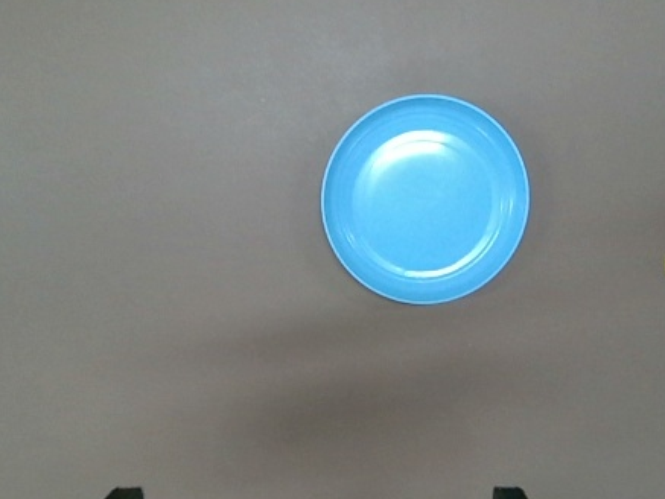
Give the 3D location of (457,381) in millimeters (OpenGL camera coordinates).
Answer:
(130, -137, -604)

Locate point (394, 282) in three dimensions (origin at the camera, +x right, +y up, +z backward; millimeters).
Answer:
(62, -33, -579)

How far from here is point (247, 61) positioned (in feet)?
1.877

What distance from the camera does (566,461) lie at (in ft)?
2.005

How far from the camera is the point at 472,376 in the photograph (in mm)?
603

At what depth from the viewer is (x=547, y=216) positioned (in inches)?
22.86

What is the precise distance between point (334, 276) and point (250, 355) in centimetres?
11.9

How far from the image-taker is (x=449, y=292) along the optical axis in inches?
22.57

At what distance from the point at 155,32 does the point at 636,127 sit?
471 millimetres

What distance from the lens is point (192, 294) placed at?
601 mm

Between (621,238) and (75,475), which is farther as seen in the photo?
(75,475)

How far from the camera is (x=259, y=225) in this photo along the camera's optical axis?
23.25 inches

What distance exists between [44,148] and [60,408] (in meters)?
0.267

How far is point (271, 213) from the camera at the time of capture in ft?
1.931

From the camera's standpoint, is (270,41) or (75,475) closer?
(270,41)

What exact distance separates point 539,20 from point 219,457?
0.544 meters

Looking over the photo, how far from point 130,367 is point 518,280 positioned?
16.06 inches

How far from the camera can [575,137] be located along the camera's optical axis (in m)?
0.571

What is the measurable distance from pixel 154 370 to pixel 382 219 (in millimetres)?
281

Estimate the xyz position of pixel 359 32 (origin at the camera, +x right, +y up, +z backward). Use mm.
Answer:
(26, 204, -566)
